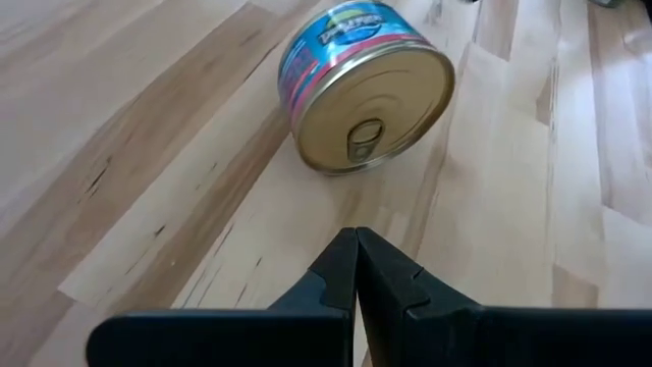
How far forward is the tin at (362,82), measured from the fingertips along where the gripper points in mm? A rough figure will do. 47
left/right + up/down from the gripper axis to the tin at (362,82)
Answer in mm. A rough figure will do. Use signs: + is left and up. -4, 49
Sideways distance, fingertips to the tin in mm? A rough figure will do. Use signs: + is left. -4
